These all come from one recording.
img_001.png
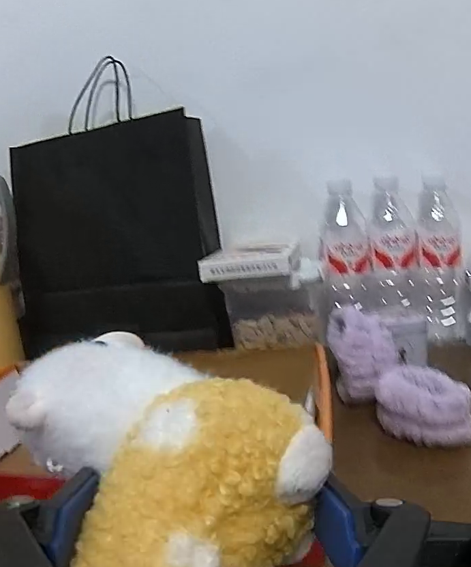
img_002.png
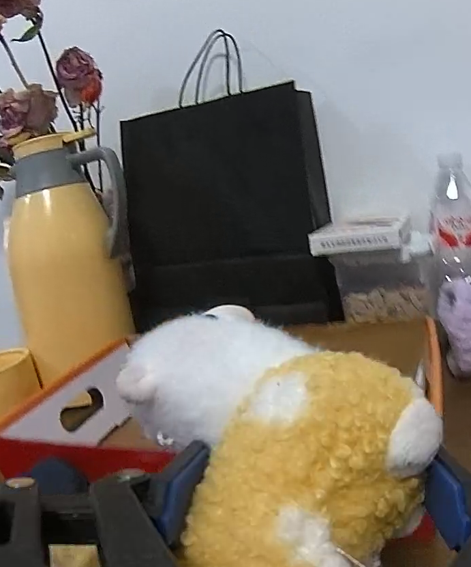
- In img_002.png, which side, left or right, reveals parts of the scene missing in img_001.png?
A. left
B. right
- A
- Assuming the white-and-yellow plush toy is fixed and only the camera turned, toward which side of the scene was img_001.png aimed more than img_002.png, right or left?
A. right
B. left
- A
